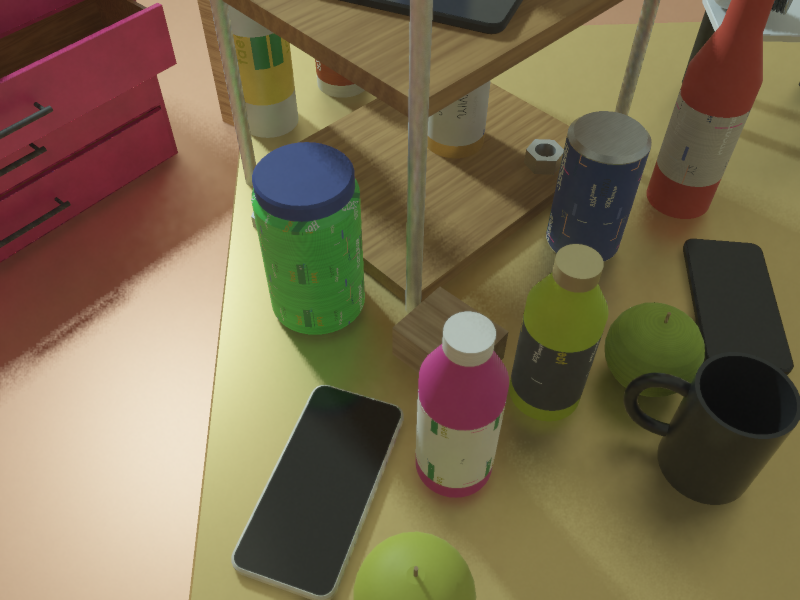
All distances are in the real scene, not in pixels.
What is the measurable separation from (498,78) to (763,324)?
16.02 inches

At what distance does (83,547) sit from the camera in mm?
1142

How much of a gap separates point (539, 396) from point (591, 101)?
0.419 m

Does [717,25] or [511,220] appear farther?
[717,25]

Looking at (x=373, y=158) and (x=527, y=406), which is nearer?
(x=527, y=406)

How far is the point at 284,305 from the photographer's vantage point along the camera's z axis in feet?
1.966

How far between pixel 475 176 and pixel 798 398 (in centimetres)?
35.7

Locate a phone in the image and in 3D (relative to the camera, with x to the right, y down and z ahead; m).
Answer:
(319, 494), at (-0.056, 0.134, 0.524)

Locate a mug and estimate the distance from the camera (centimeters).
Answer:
(708, 443), 48.4 centimeters

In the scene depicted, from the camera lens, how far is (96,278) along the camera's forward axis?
1.492 metres

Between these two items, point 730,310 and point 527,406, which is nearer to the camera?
point 527,406

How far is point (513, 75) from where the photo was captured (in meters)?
0.866

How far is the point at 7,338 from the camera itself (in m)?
1.396

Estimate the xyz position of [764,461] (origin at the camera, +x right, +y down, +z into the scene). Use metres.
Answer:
(0.234, 0.104, 0.488)

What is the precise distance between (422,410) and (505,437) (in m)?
0.114

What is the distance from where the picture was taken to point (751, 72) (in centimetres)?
60.2

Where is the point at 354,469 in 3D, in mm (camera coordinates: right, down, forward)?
(-32, 120, 537)

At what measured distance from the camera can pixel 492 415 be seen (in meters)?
0.459

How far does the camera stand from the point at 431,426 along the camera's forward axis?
47.4 centimetres
